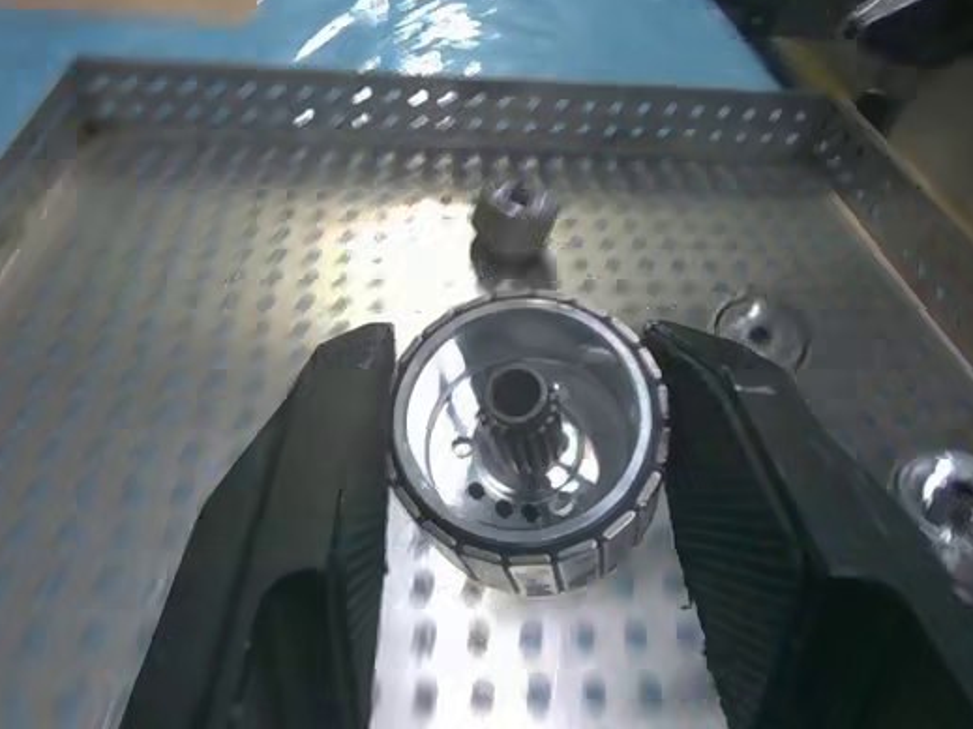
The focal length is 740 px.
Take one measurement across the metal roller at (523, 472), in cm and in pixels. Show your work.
Actual span ≈ 4.0 cm
Edges: (507, 589), (549, 294)
Span in pixels = √((549 - 507)² + (589 - 294)²) = 298 px
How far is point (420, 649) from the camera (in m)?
0.188
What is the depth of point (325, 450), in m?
0.075
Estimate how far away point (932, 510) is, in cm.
21.9
